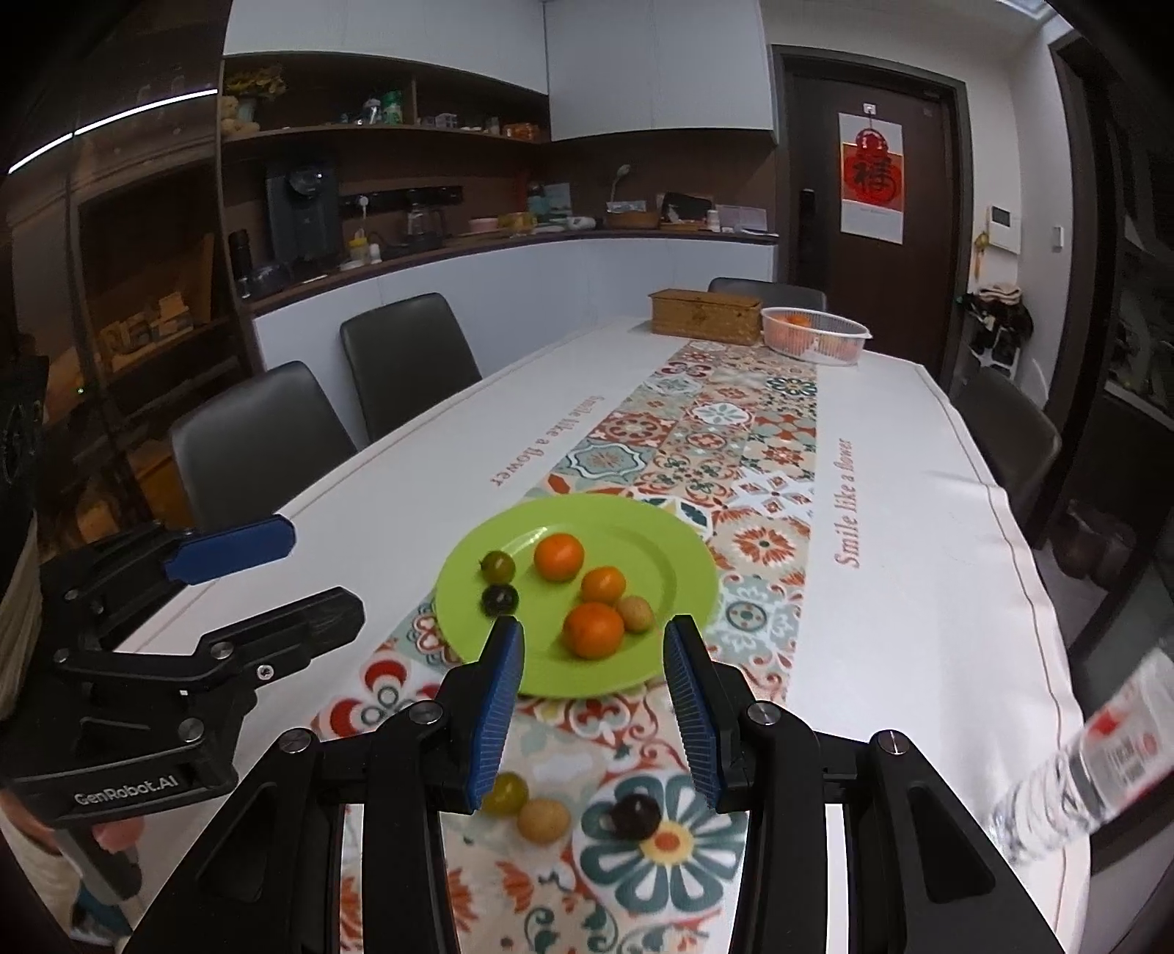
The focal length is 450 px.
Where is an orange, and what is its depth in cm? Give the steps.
Pixel: (593, 627)
Edge pixels: (563, 630), (624, 630)
Span in pixels = 624 - 563 = 61 px
Real span ≈ 4.0 cm
Distance = focal length · real span / span in pixels = 450 · 4.0 / 61 = 29.5 cm
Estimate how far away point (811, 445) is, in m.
0.545
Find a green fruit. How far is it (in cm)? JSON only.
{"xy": [507, 796], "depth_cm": 20.1}
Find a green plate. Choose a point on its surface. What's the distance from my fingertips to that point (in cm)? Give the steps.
Where the fingertips would meet: at (597, 630), depth ≈ 12.9 cm
Green plate: at (666, 564), depth ≈ 36.1 cm
Forward = object depth - fingertip depth = 36.1 - 12.9 = 23.2 cm
Right of the fingertips ≈ 5.7 cm
Down from the fingertips ≈ 1.1 cm
Straight-line distance = √(forward² + right² + down²) = √(23.2² + 5.7² + 1.1²) = 23.9 cm
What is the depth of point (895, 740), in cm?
6.3
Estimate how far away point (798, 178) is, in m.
1.610
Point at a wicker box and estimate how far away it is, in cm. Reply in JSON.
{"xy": [715, 316], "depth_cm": 93.7}
